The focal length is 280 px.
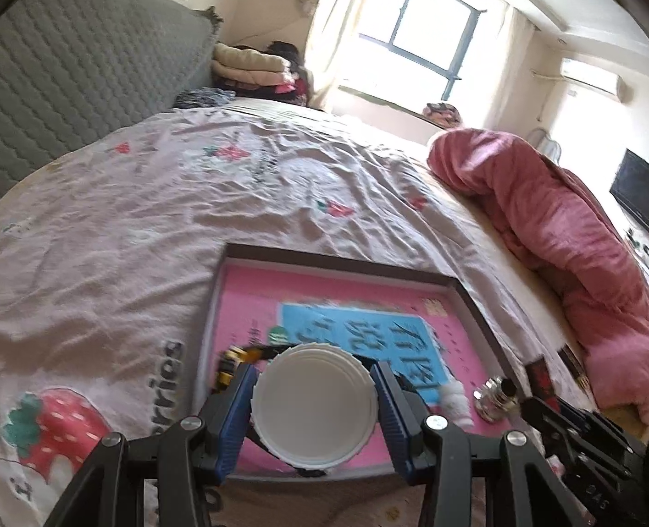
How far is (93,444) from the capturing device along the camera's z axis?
0.351 feet

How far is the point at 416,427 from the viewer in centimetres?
7.1

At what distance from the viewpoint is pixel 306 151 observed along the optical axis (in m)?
0.660

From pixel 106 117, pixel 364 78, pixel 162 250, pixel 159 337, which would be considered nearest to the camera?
pixel 159 337

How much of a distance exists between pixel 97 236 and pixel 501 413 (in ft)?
1.586

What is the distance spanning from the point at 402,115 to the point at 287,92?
1.516 m

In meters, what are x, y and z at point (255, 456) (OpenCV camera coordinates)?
(-0.045, 0.126, 0.149)

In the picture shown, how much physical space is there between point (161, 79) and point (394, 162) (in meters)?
0.948

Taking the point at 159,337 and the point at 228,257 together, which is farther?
the point at 228,257

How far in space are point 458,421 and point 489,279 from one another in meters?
0.315

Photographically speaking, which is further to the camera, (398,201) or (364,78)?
(364,78)

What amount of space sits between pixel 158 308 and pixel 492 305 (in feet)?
1.498

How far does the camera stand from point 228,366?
0.519 ft

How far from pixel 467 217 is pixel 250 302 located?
0.714 metres

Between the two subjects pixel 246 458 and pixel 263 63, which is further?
pixel 263 63

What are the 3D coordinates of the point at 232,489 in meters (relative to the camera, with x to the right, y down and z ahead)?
(-0.058, 0.141, 0.128)

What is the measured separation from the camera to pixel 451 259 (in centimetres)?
47.4

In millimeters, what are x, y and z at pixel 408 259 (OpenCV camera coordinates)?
(132, -8, 431)

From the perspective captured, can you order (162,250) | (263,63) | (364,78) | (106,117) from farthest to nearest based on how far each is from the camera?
(364,78)
(263,63)
(106,117)
(162,250)

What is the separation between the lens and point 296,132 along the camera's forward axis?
30.17 inches

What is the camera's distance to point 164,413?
0.156 metres

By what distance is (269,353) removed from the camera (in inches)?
7.82

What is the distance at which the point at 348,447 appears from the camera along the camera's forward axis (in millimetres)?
85
